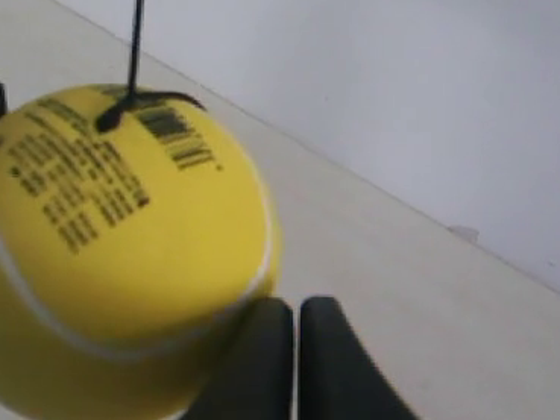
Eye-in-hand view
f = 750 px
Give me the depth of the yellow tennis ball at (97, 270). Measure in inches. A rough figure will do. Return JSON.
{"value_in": 4}
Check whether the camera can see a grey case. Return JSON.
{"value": false}
